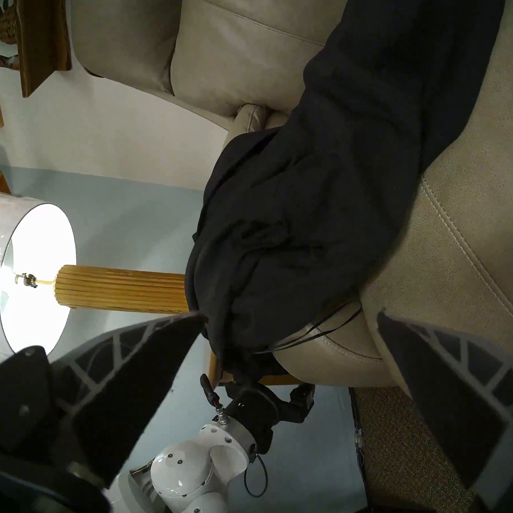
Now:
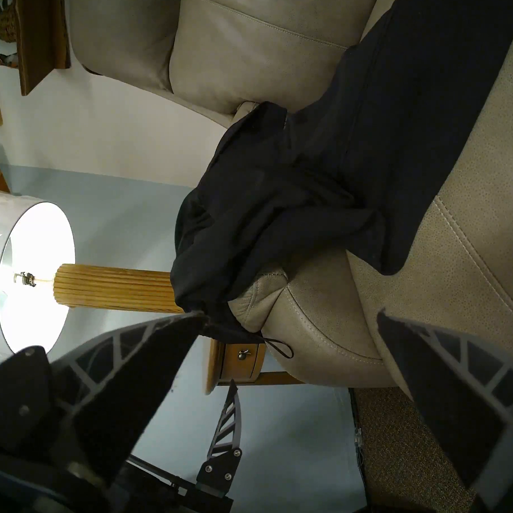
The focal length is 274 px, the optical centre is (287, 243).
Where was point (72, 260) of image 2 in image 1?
[73, 262]
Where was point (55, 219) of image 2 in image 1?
[57, 220]
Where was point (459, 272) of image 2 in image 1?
[456, 272]
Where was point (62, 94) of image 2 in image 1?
[63, 96]
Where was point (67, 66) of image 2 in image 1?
[68, 68]
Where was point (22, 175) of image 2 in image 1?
[23, 177]
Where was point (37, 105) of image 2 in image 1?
[38, 107]
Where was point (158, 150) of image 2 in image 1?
[159, 152]
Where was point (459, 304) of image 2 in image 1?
[457, 304]
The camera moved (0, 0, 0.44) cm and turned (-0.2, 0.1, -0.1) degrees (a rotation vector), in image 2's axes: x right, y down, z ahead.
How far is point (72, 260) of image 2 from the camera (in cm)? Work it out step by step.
In image 1: (73, 262)
Lens distortion: too large to triangulate
Depth: about 87.0 cm
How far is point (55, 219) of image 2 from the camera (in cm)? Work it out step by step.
In image 1: (57, 220)
Lens distortion: too large to triangulate
Depth: about 75.8 cm
